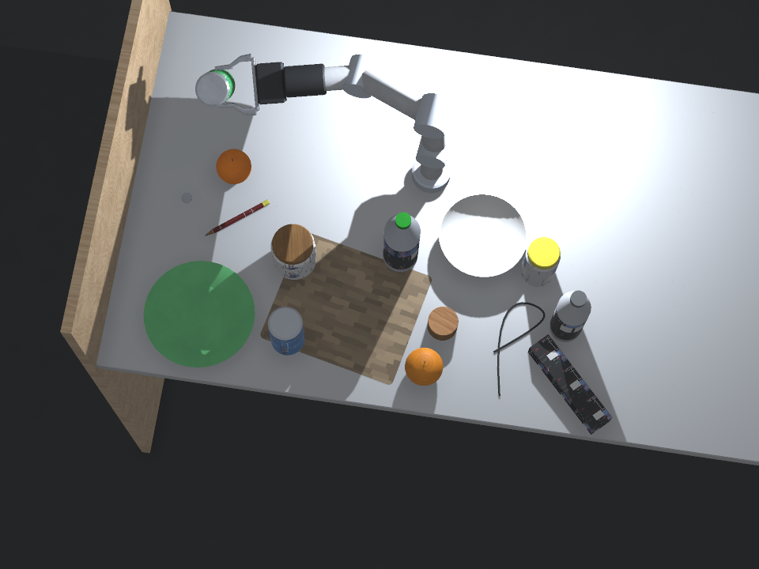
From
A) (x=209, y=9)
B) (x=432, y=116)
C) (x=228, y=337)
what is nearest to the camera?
(x=432, y=116)

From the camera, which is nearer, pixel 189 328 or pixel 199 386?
pixel 189 328

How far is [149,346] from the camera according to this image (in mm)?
3083

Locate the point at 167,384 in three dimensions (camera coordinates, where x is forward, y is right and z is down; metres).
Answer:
(3.930, -0.532, 0.251)

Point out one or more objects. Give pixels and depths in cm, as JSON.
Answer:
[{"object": "can", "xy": [286, 330], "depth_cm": 297.0}, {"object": "jar", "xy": [541, 261], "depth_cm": 301.6}]

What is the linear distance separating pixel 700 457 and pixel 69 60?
1.946 m

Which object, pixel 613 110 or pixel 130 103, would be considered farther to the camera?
pixel 613 110

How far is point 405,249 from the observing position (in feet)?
9.843

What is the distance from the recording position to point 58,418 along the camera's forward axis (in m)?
3.901

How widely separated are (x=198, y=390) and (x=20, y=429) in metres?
0.449

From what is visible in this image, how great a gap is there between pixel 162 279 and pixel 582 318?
83.0cm

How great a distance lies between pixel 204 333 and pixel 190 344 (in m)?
0.035

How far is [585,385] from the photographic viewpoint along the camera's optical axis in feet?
9.952

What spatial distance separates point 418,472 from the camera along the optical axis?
12.706ft

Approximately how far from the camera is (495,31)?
4.231 m

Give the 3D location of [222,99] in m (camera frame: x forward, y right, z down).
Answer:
(2.993, -0.300, -0.354)

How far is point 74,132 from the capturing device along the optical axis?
4.128 metres

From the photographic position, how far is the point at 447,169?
316.4 cm
